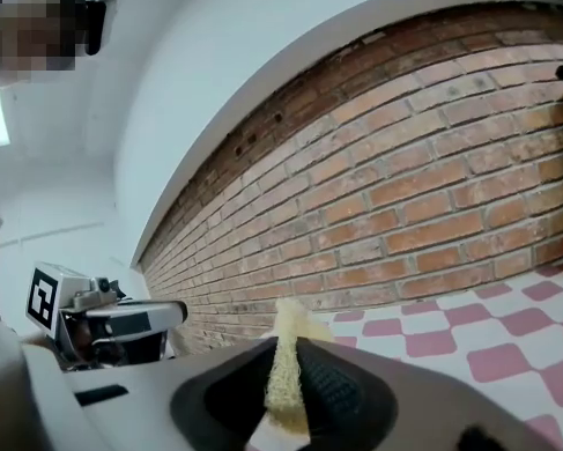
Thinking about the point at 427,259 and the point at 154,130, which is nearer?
the point at 427,259

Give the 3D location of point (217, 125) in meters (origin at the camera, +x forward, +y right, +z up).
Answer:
(0.549, -0.213, 0.343)

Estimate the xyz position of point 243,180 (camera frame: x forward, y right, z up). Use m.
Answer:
(0.651, -0.143, 0.169)

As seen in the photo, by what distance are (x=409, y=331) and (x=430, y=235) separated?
8.56 inches

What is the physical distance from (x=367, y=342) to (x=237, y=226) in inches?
23.20

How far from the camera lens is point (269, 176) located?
1.891 ft

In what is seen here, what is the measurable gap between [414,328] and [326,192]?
385 millimetres

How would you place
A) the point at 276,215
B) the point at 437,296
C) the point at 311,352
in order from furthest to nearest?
the point at 276,215 > the point at 437,296 > the point at 311,352

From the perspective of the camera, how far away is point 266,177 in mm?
585

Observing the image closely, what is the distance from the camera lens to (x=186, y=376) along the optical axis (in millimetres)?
50

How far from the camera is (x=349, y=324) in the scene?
365mm

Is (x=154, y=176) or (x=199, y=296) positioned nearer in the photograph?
(x=154, y=176)

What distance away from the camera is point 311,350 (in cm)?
8.0

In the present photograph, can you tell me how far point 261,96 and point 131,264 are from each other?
2.395 metres

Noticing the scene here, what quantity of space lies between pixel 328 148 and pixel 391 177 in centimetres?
18.0

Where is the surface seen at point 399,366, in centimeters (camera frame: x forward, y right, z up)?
(5.3, 5.5, -6.3)

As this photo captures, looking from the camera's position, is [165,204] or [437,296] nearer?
[437,296]

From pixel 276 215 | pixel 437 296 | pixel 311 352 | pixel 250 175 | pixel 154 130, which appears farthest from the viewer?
pixel 154 130

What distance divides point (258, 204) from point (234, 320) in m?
0.601

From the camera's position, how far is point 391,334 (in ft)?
0.861

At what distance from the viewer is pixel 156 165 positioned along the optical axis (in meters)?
0.838

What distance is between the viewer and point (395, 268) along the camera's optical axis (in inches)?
14.43

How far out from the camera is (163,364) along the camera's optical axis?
2.15 inches
